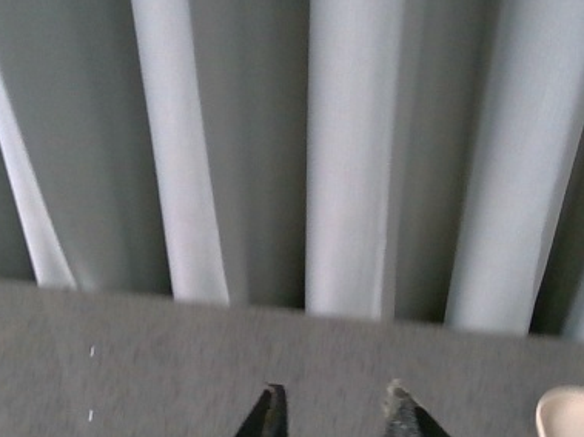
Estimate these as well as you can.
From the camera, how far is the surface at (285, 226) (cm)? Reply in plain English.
The camera sees the surface at (285, 226) at a depth of 55.2 centimeters.
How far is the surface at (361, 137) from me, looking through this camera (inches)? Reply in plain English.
The surface at (361, 137) lies at roughly 17.8 inches from the camera.
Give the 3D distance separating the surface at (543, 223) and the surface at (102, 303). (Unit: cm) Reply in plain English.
Going straight from the surface at (543, 223) to the surface at (102, 303) covers 40.0 centimeters.
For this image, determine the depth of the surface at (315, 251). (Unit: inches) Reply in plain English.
The surface at (315, 251) has a depth from the camera of 20.9 inches.
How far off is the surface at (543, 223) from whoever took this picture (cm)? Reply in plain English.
Relative to the camera, the surface at (543, 223) sits at a depth of 47.7 centimeters.
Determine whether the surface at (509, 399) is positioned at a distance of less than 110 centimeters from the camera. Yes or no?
yes
